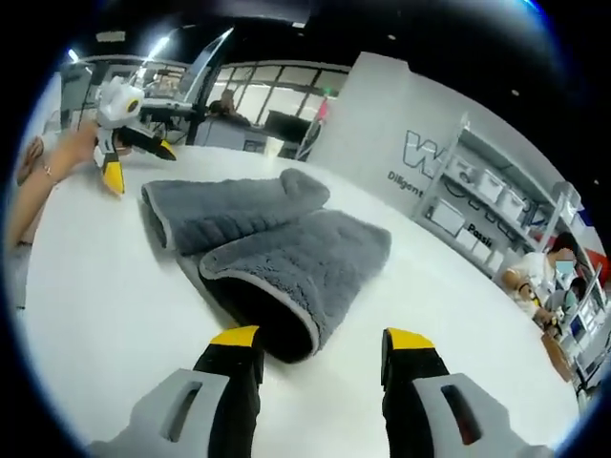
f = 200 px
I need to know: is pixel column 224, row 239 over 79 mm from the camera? Yes.
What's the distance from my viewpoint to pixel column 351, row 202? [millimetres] Roughly 649 mm from the viewpoint.
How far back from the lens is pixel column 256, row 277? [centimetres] Approximately 12.4 cm.
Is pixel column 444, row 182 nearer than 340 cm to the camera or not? Yes.
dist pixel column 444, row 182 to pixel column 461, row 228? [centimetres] Somewhere around 67.5 cm.
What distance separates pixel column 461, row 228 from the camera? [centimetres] About 181.1 cm.
